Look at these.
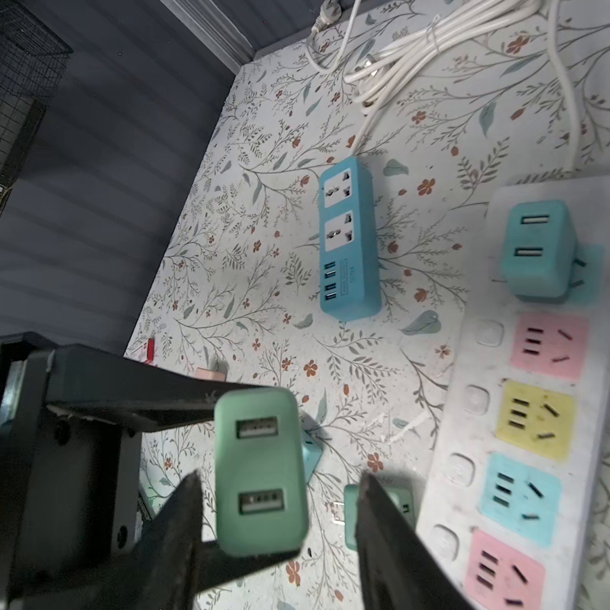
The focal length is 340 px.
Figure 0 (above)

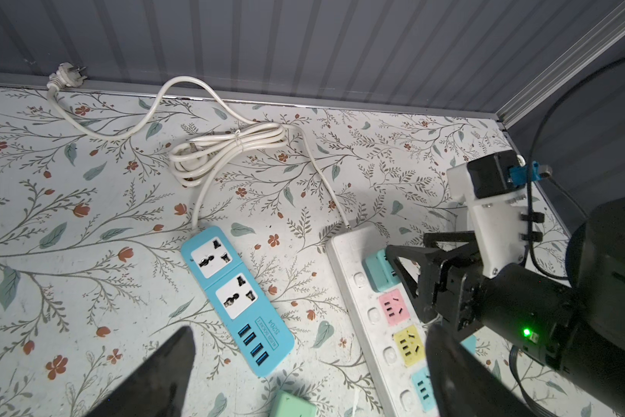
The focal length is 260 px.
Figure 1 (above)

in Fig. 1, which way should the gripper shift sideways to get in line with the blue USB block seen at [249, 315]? left
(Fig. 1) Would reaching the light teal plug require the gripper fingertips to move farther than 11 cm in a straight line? Yes
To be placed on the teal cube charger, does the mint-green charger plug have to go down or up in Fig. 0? up
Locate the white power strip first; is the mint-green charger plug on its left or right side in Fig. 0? left
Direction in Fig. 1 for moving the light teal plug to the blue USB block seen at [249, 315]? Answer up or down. up
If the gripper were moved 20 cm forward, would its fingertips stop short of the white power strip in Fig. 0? No
